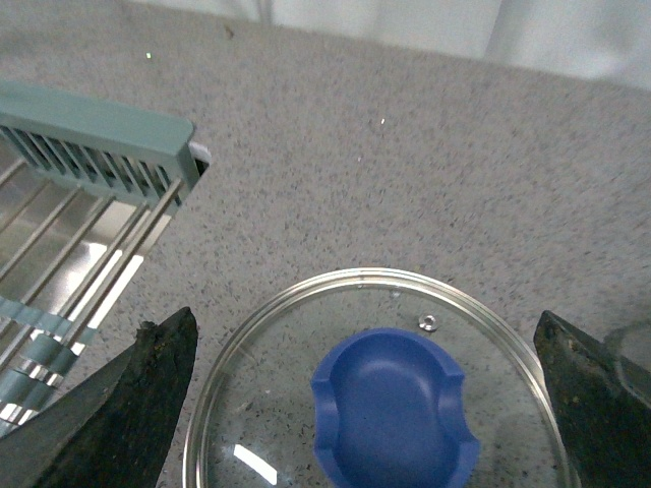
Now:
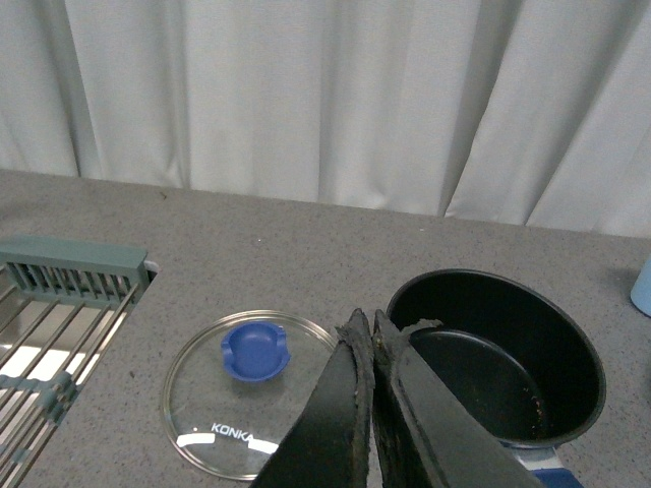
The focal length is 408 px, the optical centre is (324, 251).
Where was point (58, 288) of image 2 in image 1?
[78, 169]
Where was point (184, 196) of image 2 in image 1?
[261, 35]
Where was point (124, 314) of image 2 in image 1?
[164, 223]
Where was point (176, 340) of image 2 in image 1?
[227, 306]
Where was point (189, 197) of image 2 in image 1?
[269, 37]
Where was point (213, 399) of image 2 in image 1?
[286, 458]
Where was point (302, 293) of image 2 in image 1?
[462, 236]
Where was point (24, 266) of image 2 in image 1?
[23, 133]
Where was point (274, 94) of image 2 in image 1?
out of view
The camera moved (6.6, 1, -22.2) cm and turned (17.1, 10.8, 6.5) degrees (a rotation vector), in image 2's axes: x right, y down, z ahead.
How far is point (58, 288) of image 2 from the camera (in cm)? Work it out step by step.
In image 1: (78, 169)
Lens distortion: small
Corrected for the turn = (78, 169) rotated by (-17.1, -10.8, -6.5) degrees = (-42, 326)
Disparity in x = -42 - 58 = -100 px
Pixels from centre = -42 - 324 = -366 px
Depth = (focal length × move right - pixels from centre × move ahead) / disparity = (408 × 6.6 - (-366) × (-22.2)) / (-100) = (2692.8 - 8125.2) / (-100) = -5432.4 / (-100) = 54.3 cm
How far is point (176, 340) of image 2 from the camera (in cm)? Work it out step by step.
In image 1: (227, 306)
Lens distortion: small
Corrected for the turn = (227, 306) rotated by (-17.1, -10.8, -6.5) degrees = (142, 466)
Disparity in y = 466 - 340 = 126 px
Pixels from centre = 466 - 251 = 215 px
Depth = (focal length × move down - pixels from centre × move ahead) / disparity = (408 × 1 - 215 × (-22.2)) / 126 = (408 - (-4773)) / 126 = 5181 / 126 = 41.1 cm
